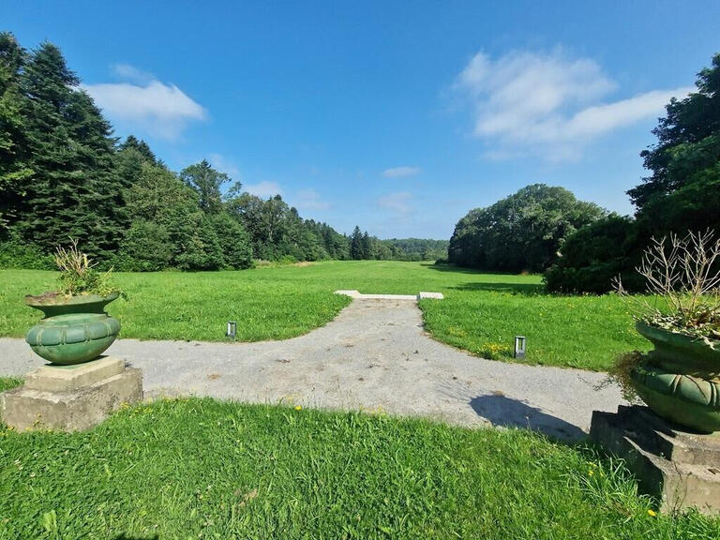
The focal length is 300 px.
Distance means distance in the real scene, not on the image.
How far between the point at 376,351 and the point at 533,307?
240 inches

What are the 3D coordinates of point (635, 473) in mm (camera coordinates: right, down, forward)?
(2009, 1488, 2182)

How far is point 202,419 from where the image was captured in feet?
10.2

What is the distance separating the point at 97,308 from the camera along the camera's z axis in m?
3.36

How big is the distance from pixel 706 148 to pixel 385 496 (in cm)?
2197

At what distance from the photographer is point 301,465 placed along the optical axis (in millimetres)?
2457

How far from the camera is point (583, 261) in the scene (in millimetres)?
15055

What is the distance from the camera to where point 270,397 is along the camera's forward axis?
3.84 meters

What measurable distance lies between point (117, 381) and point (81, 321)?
76 cm

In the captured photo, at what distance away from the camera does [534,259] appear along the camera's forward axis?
133 ft

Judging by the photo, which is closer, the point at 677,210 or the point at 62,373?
the point at 62,373

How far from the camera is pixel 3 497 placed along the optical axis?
2068mm

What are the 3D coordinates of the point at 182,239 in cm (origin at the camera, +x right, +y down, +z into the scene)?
(-2021, -347, 3400)

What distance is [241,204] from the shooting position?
2270 inches

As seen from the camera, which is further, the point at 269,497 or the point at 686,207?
the point at 686,207

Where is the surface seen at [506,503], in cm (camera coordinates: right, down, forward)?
(102, 162, 207)

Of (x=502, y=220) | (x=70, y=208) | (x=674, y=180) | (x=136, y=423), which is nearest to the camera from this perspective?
(x=136, y=423)

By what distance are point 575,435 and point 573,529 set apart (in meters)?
1.39

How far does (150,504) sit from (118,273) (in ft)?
97.7

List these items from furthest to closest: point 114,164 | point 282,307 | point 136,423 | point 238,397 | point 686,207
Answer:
point 114,164
point 686,207
point 282,307
point 238,397
point 136,423

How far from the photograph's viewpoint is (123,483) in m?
2.24

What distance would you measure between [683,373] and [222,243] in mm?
39582

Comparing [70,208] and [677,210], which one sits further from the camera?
[70,208]
